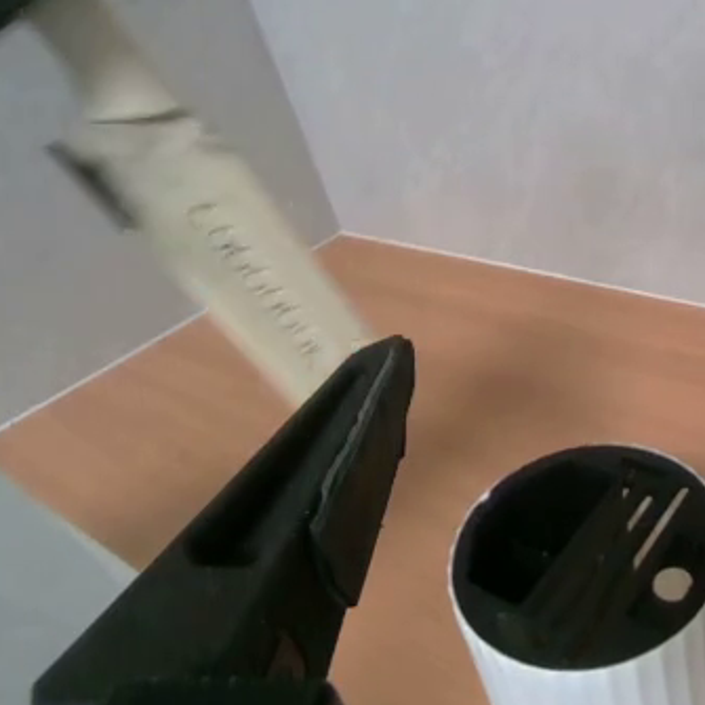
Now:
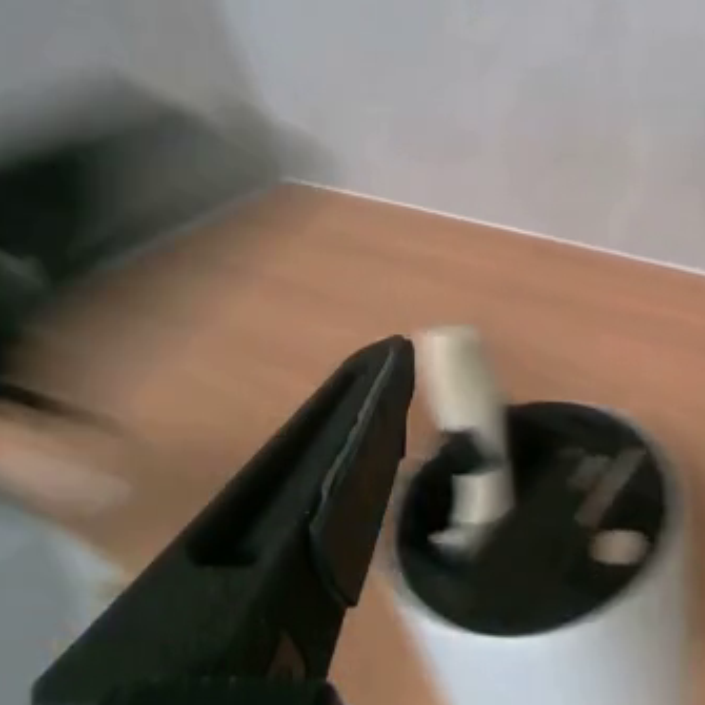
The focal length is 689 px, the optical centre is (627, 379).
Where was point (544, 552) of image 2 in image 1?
[598, 590]
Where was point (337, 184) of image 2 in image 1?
[385, 235]
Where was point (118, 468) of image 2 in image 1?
[187, 508]
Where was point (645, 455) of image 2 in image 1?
[687, 494]
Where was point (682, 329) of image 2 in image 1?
out of view
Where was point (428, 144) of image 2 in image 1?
[472, 195]
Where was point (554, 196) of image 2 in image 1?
[593, 242]
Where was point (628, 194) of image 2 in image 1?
[665, 239]
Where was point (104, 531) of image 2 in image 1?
hidden
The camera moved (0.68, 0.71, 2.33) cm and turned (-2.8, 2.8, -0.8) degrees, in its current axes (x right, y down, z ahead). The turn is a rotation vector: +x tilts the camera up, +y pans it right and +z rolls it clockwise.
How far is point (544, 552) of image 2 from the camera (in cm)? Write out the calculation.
Match in image 1: (598, 590)
Lens distortion: small
Without the rotation = (598, 590) rotated by (2.8, -2.8, 0.8) degrees = (562, 554)
Disparity in x = 562 − 544 = 18 px
Pixels from centre = 562 − 627 = -65 px
Depth = (focal length × move right − pixels from centre × move ahead) ÷ disparity = (689 × 0.68 − (-65) × 2.33) ÷ 18 = (468.52 − (-151.45)) ÷ 18 = 619.97 ÷ 18 = 34.4 cm
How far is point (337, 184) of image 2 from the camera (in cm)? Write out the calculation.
Match in image 1: (385, 235)
Lens distortion: small
Without the rotation = (385, 235) rotated by (2.8, -2.8, 0.8) degrees = (346, 193)
Disparity in x = 346 − 337 = 9 px, too small to triangulate
Estimated depth ≈ 110.1 cm
